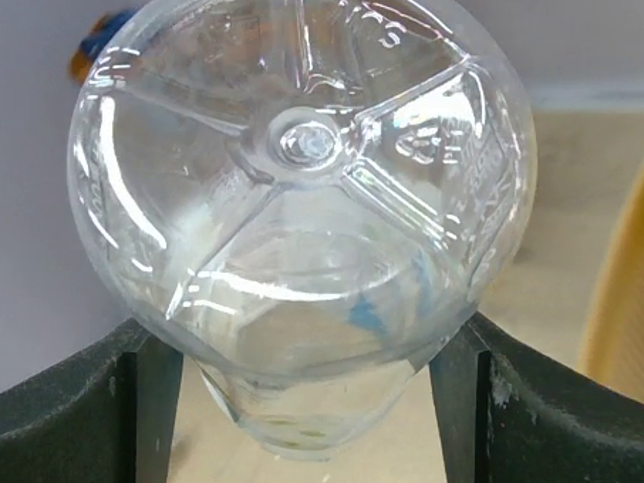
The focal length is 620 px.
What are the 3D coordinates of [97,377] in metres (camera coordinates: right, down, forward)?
(-0.033, 0.020, 0.090)

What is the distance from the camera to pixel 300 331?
0.295 feet

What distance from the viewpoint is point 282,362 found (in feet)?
0.298

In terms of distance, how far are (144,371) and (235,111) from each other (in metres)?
0.046

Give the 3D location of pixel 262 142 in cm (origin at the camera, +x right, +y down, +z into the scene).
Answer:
(-1.0, -1.7, 10.4)

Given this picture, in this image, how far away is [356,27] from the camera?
0.105 meters

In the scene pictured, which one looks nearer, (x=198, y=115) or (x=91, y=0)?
(x=198, y=115)

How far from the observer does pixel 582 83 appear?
2.204ft

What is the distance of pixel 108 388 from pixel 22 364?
93.2cm

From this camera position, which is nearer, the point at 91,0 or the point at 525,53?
the point at 525,53

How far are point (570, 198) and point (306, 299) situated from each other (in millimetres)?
604

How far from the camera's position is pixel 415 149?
105mm

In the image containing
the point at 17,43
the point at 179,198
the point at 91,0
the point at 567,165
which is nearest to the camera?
the point at 179,198

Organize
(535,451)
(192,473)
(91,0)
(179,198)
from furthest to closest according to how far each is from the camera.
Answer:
(91,0)
(192,473)
(179,198)
(535,451)

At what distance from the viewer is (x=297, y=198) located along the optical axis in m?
0.099

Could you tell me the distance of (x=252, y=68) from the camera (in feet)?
0.342

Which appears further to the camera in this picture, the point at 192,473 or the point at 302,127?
the point at 192,473

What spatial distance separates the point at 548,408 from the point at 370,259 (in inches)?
1.28

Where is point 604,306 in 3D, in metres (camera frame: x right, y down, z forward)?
(0.118, 0.027, 0.257)

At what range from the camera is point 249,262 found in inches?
3.65

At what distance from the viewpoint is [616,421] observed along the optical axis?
0.071 metres

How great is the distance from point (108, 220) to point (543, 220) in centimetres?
60.4

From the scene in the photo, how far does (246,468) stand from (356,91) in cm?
66.1
